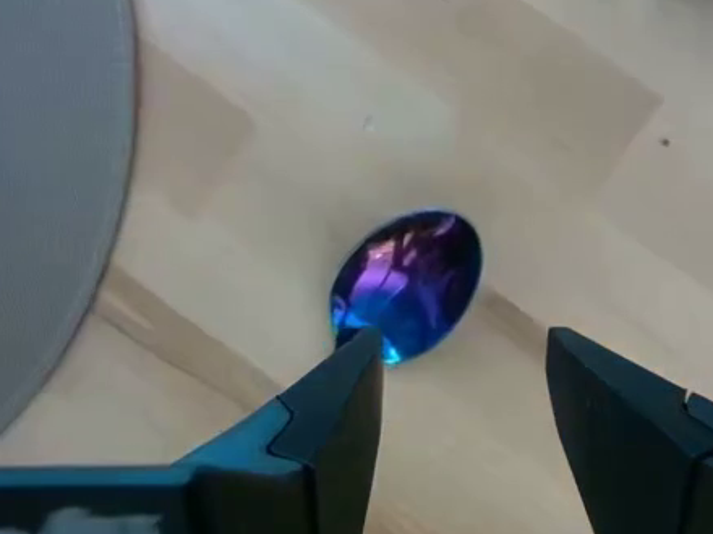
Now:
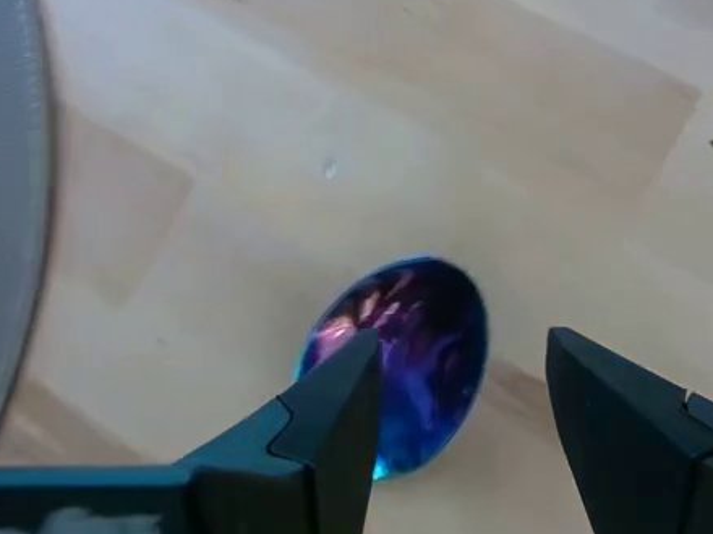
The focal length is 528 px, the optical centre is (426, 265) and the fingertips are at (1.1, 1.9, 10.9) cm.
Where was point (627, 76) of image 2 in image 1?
[608, 79]
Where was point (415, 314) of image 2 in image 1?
[431, 250]
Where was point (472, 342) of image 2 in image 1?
[470, 273]
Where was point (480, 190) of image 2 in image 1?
[484, 157]
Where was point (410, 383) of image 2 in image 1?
[424, 296]
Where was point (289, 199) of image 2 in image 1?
[334, 148]
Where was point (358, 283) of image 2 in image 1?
[387, 224]
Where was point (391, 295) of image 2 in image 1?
[413, 239]
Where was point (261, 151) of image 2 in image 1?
[314, 105]
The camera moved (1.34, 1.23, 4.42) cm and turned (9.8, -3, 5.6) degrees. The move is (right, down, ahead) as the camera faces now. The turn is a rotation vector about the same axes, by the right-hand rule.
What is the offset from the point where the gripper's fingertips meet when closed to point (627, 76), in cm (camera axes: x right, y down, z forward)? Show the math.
Match in image 1: (608, 79)
Lens distortion: small
With the camera's turn undone = (608, 79) rotated by (-9.8, 3, -5.6) degrees = (616, 156)
Shift in y = 156 - 76 = 80 px
Pixels from centre = 156 - 265 = -109 px
Depth = (focal length * move down - pixels from centre * move ahead) / shift = (528 * 1.23 - (-109) * 4.42) / 80 = (649.44 - (-481.78)) / 80 = 1131.22 / 80 = 14.1 cm
Right of the camera = (x - centre x) * depth / focal length = (627 - 426) * 14.1 / 528 = 5.4 cm
Down from the camera = (y - centre y) * depth / focal length = (76 - 265) * 14.1 / 528 = -5.0 cm
Offset = (right, down, depth) - fingertips = (5.4, -5.0, 14.1) - (1.1, 1.9, 10.9) = (4.3, -6.9, 3.2) cm
If I closed now, would that point be between the fingertips? no
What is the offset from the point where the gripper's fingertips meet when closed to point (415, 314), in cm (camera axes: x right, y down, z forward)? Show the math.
Match in image 1: (431, 250)
Lens distortion: small
With the camera's turn undone = (431, 250) rotated by (-9.8, 3, -5.6) degrees = (462, 339)
Shift in x = 462 - 415 = 47 px
Pixels from centre = 462 - 426 = 36 px
Depth = (focal length * move right - pixels from centre * move ahead) / shift = (528 * 1.34 - 36 * 4.42) / 47 = (707.52 - 159.12) / 47 = 548.4 / 47 = 11.7 cm
Right of the camera = (x - centre x) * depth / focal length = (415 - 426) * 11.7 / 528 = -0.2 cm
Down from the camera = (y - centre y) * depth / focal length = (314 - 265) * 11.7 / 528 = 1.1 cm
Offset = (right, down, depth) - fingertips = (-0.2, 1.1, 11.7) - (1.1, 1.9, 10.9) = (-1.3, -0.8, 0.8) cm
If I closed now, would that point be between the fingertips? maybe
